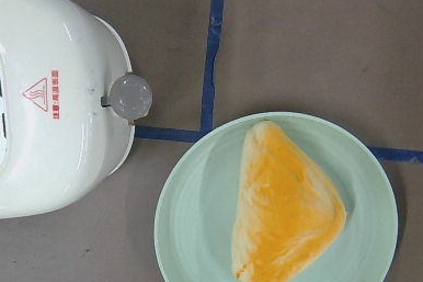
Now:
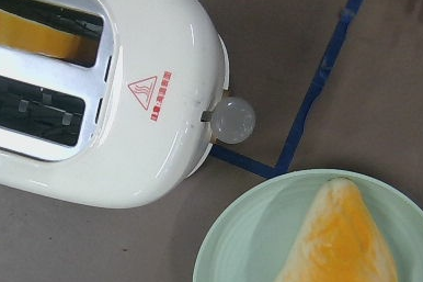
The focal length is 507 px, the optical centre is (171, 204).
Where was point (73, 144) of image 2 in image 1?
out of view
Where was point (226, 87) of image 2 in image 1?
[130, 69]
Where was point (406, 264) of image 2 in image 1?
[345, 182]
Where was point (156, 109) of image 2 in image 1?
[55, 107]
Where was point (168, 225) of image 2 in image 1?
[119, 214]
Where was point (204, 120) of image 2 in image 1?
[105, 105]
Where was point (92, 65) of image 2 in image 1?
out of view
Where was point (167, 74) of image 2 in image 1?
[54, 72]
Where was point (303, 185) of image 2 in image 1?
[229, 139]
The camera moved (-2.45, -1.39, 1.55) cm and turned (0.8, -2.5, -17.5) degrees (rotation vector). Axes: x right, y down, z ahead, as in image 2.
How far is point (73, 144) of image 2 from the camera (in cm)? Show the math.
In image 1: out of view, so can't triangulate
Estimated depth ≈ 27.7 cm
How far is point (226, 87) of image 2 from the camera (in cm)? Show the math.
In image 1: (130, 69)
Lens distortion: small
Without the rotation = (130, 69) rotated by (-0.8, 2.5, 17.5) degrees = (193, 74)
Shift in x = 193 - 226 = -33 px
Pixels from centre = 193 - 171 = 22 px
Depth = (focal length * move right - pixels from centre * move ahead) / shift = (507 * (-2.45) - 22 * 1.55) / (-33) = (-1242.15 - 34.1) / (-33) = -1276.25 / (-33) = 38.7 cm
